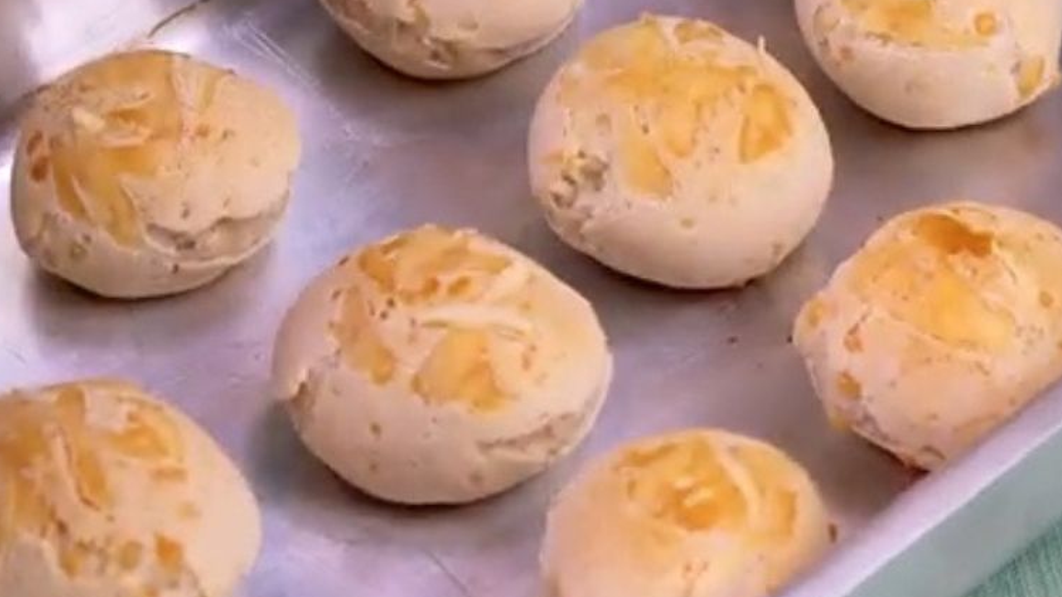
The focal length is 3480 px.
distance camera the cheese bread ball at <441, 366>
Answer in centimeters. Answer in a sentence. The range from the camera to the cheese bread ball at <441, 366> is 55.2 cm.
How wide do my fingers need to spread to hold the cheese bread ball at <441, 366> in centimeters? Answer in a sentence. The estimated width of the cheese bread ball at <441, 366> is 5.4 cm.
